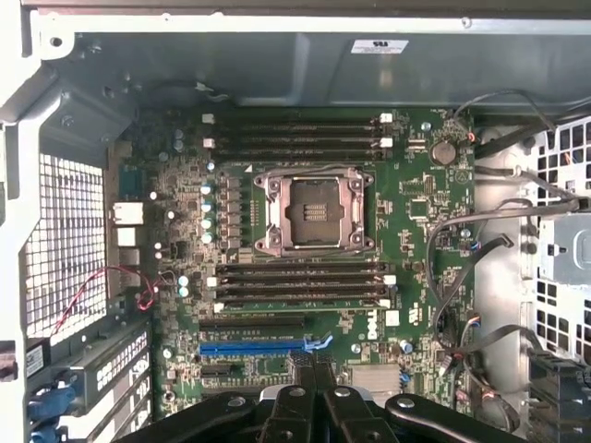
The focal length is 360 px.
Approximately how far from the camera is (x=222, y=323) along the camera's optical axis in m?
0.309

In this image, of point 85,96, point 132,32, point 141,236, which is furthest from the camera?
point 141,236

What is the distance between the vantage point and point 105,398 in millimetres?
234

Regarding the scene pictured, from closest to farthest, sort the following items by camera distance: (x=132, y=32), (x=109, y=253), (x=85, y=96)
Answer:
(x=132, y=32) < (x=85, y=96) < (x=109, y=253)

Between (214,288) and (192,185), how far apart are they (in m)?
0.091

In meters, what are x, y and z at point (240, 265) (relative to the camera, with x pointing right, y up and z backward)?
(-0.047, -0.034, -0.314)

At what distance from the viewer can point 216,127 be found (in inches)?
12.13

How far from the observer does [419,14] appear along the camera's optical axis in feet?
0.556

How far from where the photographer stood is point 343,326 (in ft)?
1.054

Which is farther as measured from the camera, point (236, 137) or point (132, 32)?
point (236, 137)

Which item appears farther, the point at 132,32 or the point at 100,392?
the point at 100,392

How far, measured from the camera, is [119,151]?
0.946 feet

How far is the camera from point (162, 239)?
314 mm

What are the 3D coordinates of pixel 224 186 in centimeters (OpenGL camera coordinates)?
(-6.0, 3.4, -31.4)

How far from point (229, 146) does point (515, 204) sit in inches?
10.56

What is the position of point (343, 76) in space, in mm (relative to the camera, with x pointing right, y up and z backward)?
(34, 104, -251)

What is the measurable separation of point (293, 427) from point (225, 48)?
0.661 ft

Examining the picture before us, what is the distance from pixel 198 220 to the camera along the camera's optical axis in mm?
315

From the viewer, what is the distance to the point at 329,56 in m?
0.221

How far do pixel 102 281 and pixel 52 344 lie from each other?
0.239 ft

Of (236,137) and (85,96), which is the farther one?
(236,137)

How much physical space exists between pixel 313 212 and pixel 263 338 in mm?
119

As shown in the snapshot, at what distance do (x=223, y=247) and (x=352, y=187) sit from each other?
0.123 m
